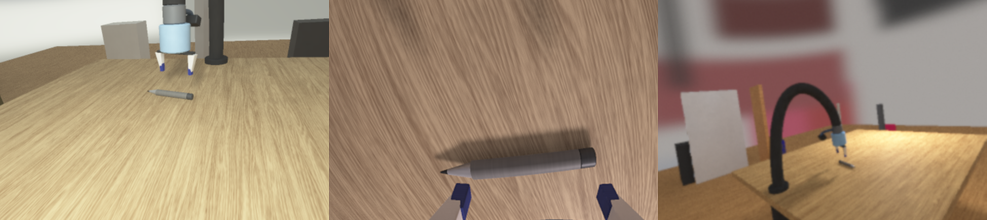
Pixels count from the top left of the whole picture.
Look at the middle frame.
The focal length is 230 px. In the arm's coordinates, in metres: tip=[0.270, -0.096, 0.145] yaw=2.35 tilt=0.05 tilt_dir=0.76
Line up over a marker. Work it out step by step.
Marker: pixel (526, 164)
Where the gripper would land: (531, 141)
Gap right in the image ≈ -0.004 m
Gap up in the image ≈ -0.013 m
Image right, in the arm's axes = (cos(yaw), sin(yaw)) = (cos(2.35), sin(2.35)) = (-0.703, 0.711)
Image up, in the arm's axes = (-sin(yaw), cos(yaw)) = (-0.711, -0.703)
Move = gap right × image right + gap up × image up = -0.004 × (-0.703, 0.711) + (-0.013) × (-0.711, -0.703) = (0.012, 0.006) m
New position = tip + move = (0.270, -0.096) + (0.012, 0.006) = (0.282, -0.090) m
Length of the move = √(0.012² + 0.006²) = 0.013 m
Lined up already (within 0.02 m)? 0.013 < 0.02, so yes
